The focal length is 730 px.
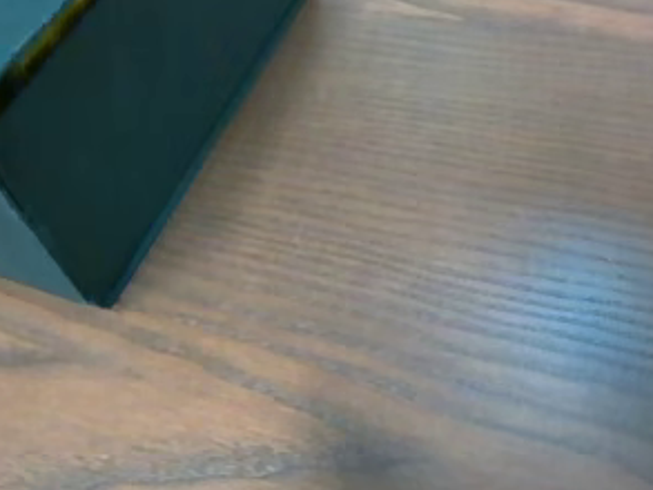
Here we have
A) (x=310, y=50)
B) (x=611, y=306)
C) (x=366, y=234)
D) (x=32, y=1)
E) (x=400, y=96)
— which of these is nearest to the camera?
(x=32, y=1)

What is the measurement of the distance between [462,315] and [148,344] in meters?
0.098

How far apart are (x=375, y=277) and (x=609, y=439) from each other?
8.4 cm

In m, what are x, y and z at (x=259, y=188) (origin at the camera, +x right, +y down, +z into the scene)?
(-0.024, -0.020, 0.259)

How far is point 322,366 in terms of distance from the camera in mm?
215

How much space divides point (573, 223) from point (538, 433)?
74 mm

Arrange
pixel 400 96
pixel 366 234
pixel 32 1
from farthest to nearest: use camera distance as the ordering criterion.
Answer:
pixel 400 96
pixel 366 234
pixel 32 1

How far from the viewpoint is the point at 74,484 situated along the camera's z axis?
0.203 meters

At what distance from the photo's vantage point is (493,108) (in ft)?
0.879

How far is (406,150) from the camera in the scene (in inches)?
10.25

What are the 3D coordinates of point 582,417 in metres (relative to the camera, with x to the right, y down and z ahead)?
(0.071, 0.048, 0.197)

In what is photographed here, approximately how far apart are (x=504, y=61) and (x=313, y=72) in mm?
74

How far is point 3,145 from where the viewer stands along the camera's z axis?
0.175m

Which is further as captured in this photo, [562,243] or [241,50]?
[241,50]

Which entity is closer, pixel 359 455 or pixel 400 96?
pixel 359 455

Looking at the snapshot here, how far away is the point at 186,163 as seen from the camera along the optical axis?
257 millimetres

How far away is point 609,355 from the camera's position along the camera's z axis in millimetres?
207

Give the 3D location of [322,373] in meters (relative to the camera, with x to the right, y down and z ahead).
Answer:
(-0.001, 0.038, 0.214)

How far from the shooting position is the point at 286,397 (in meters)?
0.211

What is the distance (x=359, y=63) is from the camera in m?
0.290

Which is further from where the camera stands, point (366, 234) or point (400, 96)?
point (400, 96)

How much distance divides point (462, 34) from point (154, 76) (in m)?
0.130

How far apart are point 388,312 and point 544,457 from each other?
62 mm
